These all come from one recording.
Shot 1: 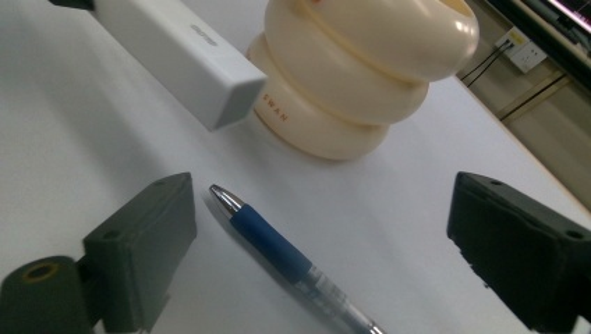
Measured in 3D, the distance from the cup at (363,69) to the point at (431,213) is 12 centimetres.
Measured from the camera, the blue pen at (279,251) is 12 centimetres away.
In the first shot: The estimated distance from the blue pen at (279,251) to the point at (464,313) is 12 centimetres.
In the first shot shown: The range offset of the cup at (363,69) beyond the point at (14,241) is 4 centimetres.
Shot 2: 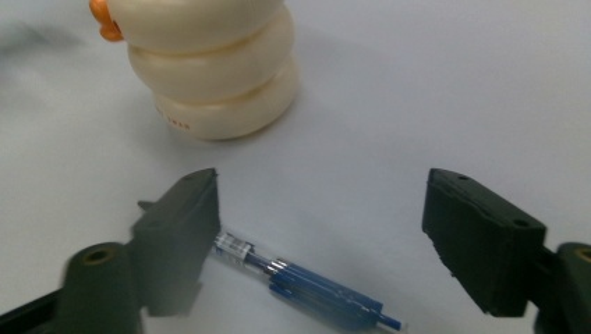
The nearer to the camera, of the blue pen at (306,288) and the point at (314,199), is the blue pen at (306,288).
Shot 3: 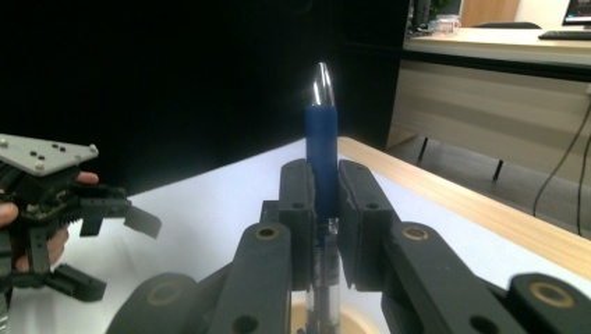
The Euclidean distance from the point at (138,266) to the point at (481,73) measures 144 centimetres.
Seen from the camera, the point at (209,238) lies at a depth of 39 centimetres.
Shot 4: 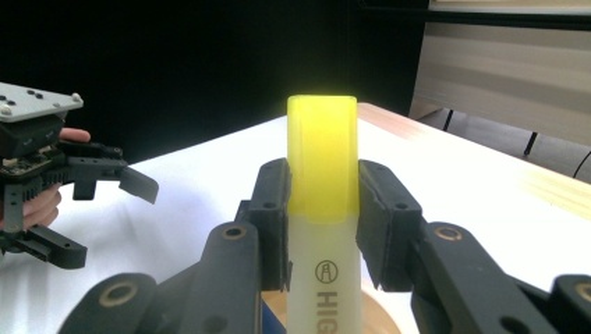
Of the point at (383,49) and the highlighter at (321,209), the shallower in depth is the highlighter at (321,209).
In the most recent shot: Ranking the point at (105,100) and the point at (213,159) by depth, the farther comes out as the point at (105,100).
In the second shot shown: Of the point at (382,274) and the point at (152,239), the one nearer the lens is the point at (152,239).
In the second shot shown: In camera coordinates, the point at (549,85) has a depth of 21 centimetres.
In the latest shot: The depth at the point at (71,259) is 21 centimetres.
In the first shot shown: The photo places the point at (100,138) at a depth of 13 centimetres.
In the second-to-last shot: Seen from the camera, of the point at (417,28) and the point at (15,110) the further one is the point at (417,28).
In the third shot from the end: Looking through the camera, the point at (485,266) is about 7 centimetres away.
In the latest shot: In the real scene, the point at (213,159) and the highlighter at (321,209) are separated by 38 centimetres, point to point.
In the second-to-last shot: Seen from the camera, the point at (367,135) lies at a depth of 136 centimetres.
